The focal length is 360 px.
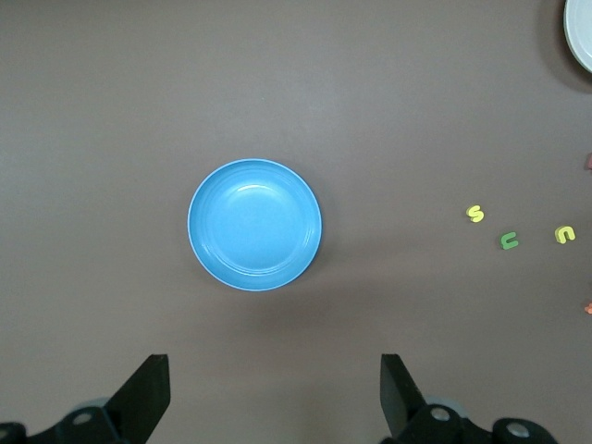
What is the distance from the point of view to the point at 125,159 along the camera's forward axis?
54.1 cm

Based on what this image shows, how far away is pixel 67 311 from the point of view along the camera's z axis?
0.578 metres

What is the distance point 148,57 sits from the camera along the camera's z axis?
0.520 metres

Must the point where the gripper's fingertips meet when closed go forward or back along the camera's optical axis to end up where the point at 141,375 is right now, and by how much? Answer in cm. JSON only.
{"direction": "back", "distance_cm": 3.5}

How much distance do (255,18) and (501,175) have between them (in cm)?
42.9

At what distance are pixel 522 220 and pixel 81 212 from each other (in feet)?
2.232

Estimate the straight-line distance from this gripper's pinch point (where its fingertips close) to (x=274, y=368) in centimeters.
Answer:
45.7

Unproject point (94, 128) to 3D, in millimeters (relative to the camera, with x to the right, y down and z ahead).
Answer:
(-307, -147, 535)

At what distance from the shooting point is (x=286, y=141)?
0.534m

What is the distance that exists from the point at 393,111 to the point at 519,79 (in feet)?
0.612

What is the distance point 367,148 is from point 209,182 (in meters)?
0.239

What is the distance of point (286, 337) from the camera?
1.898 feet

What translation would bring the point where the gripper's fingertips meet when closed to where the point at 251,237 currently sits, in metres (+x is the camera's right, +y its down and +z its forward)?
(-0.063, -0.045, 0.384)

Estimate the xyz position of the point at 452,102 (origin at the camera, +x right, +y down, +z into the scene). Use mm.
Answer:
(225, -181, 521)

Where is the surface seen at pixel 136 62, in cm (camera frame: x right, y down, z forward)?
(-23.8, -24.0, 52.1)

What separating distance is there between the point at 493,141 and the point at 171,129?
1.574ft

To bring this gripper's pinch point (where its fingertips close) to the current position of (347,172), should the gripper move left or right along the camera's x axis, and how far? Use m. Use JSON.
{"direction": "right", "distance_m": 0.083}

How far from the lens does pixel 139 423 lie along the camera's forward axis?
0.404ft

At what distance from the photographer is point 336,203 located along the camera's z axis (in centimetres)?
54.6

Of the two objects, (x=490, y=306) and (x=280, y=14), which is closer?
(x=280, y=14)

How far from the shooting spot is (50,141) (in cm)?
53.9

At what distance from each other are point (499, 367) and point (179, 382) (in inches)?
20.77

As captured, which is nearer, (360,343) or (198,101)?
(198,101)

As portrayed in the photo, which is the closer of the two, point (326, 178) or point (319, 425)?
point (326, 178)

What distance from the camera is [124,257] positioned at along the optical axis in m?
0.564
